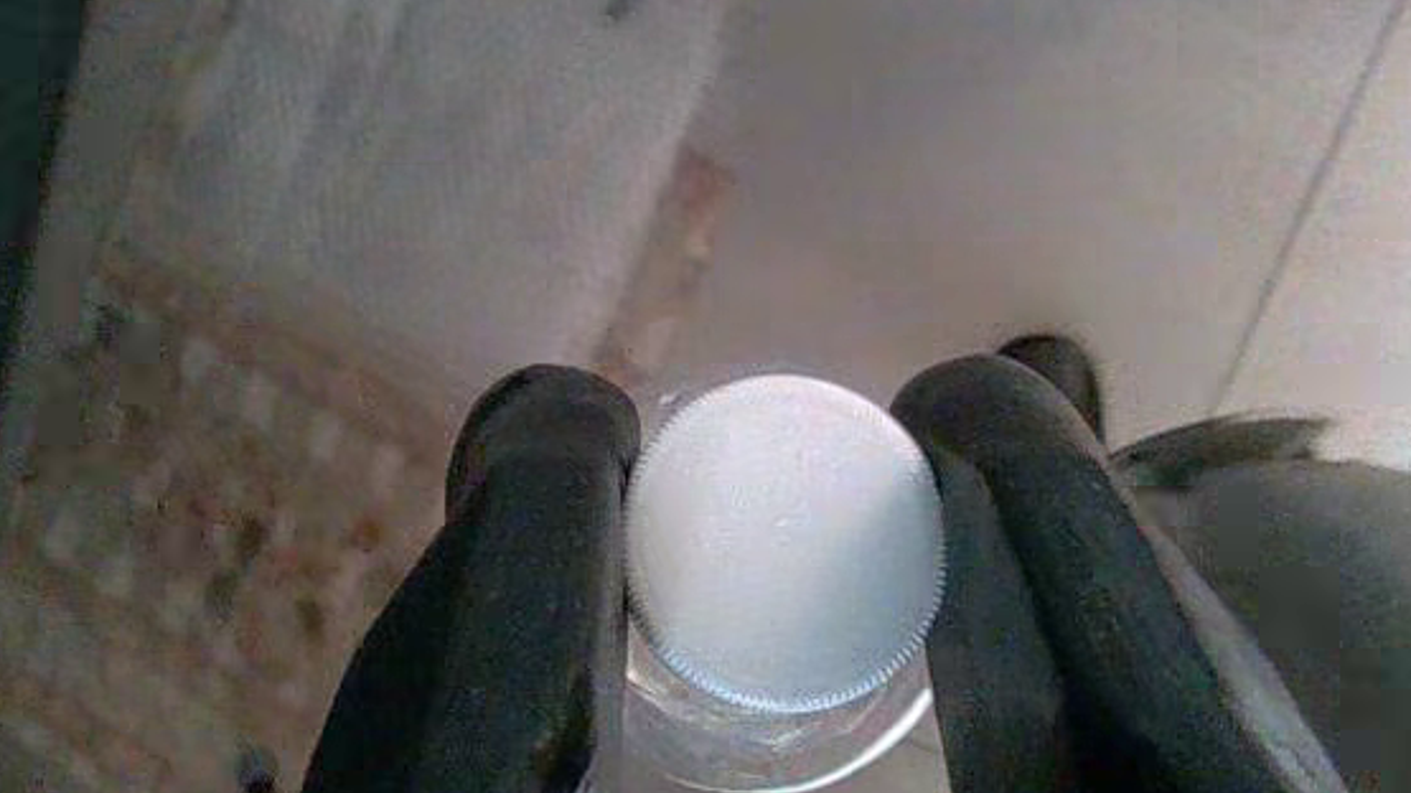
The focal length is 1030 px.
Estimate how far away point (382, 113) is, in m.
0.687
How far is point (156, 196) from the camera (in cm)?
73.3
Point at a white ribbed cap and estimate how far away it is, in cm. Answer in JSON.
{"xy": [781, 501], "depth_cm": 8.5}
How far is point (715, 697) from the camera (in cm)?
8.3
